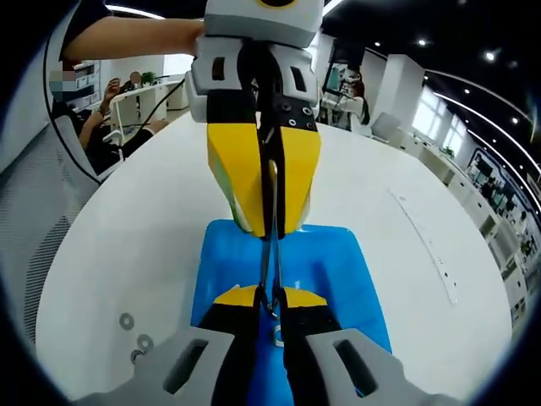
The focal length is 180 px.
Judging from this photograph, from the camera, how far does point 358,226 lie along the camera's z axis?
0.238 m

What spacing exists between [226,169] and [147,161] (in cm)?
30.3

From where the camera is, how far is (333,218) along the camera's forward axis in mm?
241

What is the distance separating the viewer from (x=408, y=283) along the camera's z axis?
0.169 m

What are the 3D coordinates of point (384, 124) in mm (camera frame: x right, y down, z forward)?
(1434, -1056, 1789)

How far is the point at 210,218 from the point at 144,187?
12.7 cm

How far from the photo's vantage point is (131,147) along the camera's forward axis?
23.61 inches

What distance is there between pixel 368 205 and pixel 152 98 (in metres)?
3.510

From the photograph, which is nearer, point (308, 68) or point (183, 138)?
point (308, 68)

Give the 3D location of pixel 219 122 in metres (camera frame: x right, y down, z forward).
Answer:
(-0.022, -0.036, 0.068)

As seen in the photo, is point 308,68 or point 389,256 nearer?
point 308,68

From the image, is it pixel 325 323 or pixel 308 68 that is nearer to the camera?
pixel 325 323

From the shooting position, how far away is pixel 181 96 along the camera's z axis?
292.3cm

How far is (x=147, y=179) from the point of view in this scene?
0.233 m

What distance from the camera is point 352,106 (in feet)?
5.484

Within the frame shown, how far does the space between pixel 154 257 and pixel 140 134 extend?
81.6 centimetres

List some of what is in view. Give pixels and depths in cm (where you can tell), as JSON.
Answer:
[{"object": "blue container", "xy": [338, 271], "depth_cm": 15.0}, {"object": "white power strip", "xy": [430, 246]}]

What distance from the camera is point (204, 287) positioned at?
99 mm
